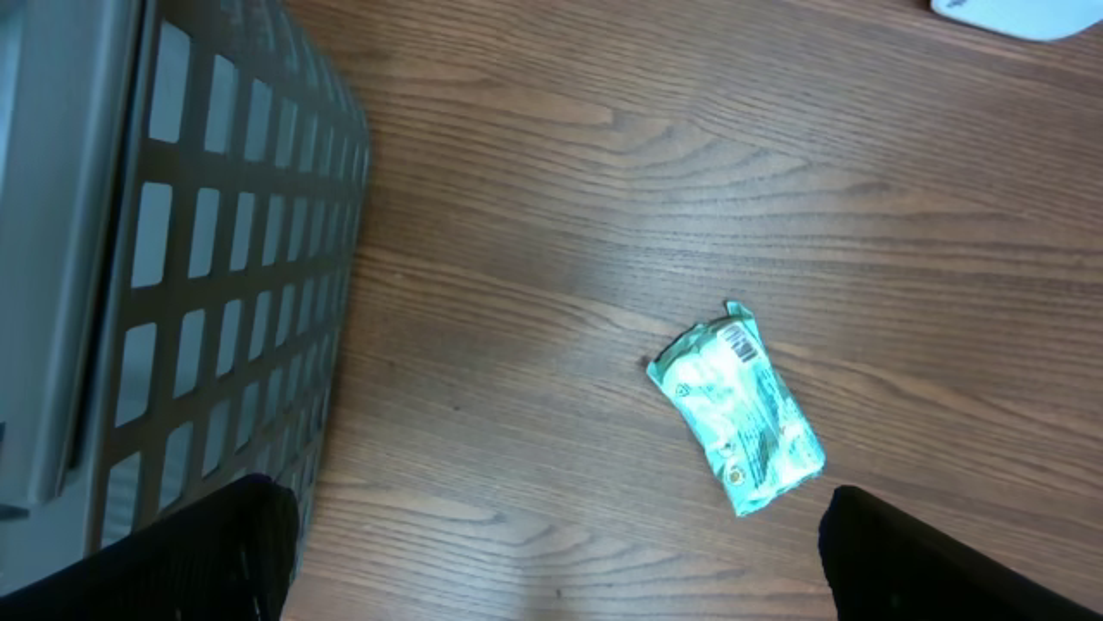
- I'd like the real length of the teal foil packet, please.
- That's around 0.119 meters.
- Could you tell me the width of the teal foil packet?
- Maybe 0.067 meters.
